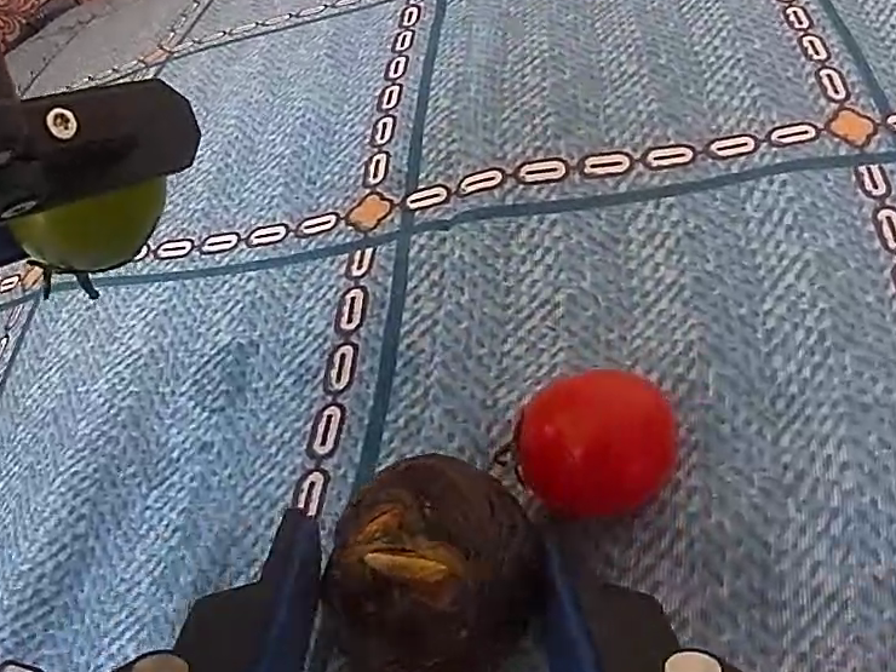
Operator: If x runs from the photo's left edge rightward, is the small green tomato at [95, 233]'s x minus the dark brown fruit at [430, 583]'s x negative?
Robot: yes
Operator: If the image were flipped so that up becomes down, which side of the small green tomato at [95, 233] would the dark brown fruit at [430, 583] be on, right or left?
Robot: right
